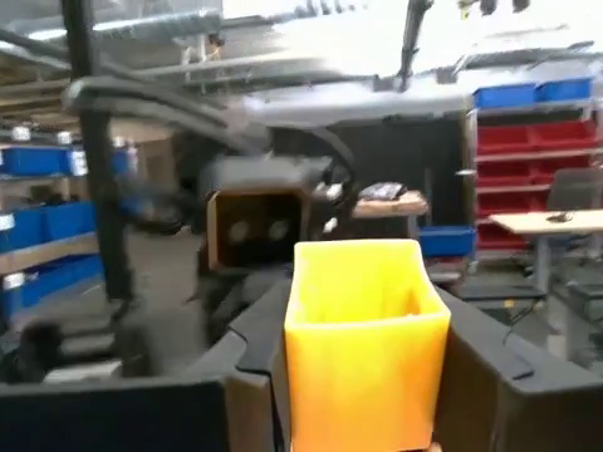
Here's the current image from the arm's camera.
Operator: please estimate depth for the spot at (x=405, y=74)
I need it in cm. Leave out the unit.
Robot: 473.6
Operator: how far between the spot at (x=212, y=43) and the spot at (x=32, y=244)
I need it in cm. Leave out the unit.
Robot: 287.1
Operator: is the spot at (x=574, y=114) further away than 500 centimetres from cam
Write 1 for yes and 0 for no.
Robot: 0
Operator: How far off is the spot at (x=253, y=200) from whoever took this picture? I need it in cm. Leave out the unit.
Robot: 18.8
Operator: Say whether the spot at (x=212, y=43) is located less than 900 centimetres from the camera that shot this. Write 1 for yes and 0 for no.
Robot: 1
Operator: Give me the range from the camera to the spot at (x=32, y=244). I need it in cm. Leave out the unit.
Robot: 354.5
